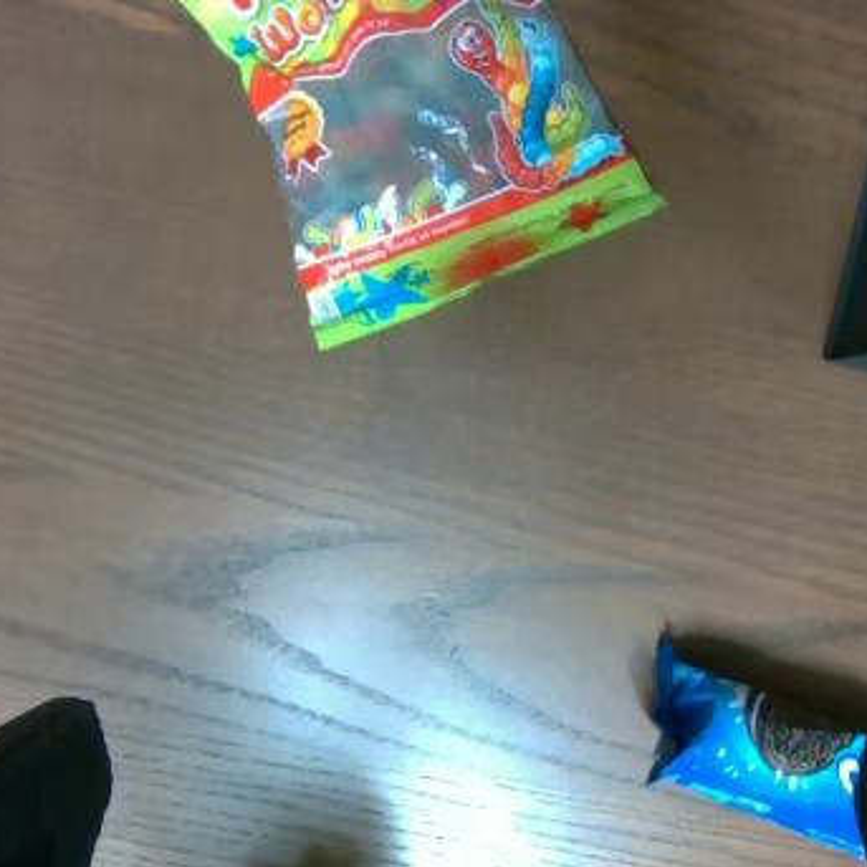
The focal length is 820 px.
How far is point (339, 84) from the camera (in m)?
0.30
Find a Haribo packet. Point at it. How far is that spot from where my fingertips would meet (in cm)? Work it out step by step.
Where the fingertips would meet: pixel (467, 746), depth ≈ 9.5 cm
Haribo packet: pixel (456, 155), depth ≈ 29.8 cm
Forward = object depth − fingertip depth = 29.8 − 9.5 = 20.3 cm
Right of the fingertips ≈ -0.6 cm
Down from the fingertips ≈ -14.3 cm
Straight-line distance = √(forward² + right² + down²) = √(20.3² + (-0.6)² + (-14.3)²) = 24.8 cm
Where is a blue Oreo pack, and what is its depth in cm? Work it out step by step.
Location: (754, 754)
Edge pixels: (740, 808), (779, 701)
Span in pixels = √((779 − 740)² + (808 − 701)²) = 114 px
Physical span ≈ 4.2 cm
Depth = focal length × physical span / span in pixels = 820 × 4.2 / 114 = 30.2 cm
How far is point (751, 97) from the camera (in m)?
0.33
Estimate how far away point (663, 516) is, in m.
0.34
